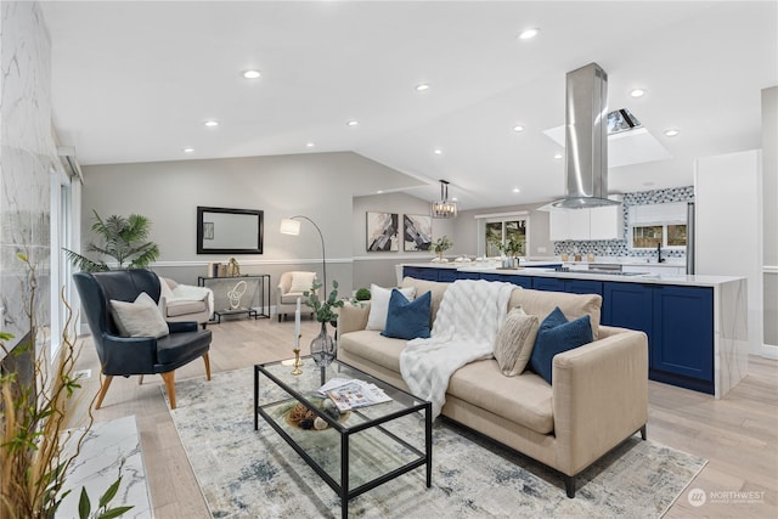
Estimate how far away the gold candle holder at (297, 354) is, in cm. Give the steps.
Edge pixels: (297, 334), (297, 375)
Physical size ≈ 25.8 cm
Size in the image = 375 - 334 = 41 px
Focal length ≈ 400 px
Depth = focal length × physical size / size in the image = 400 × 25.8 / 41 = 251.7 cm
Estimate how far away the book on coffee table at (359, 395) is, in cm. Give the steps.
Edge pixels: (317, 390), (392, 400)
Physical size ≈ 39.9 cm
Size in the image = √((392 - 317)² + (400 - 390)²) = 76 px
Depth = focal length × physical size / size in the image = 400 × 39.9 / 76 = 210.0 cm
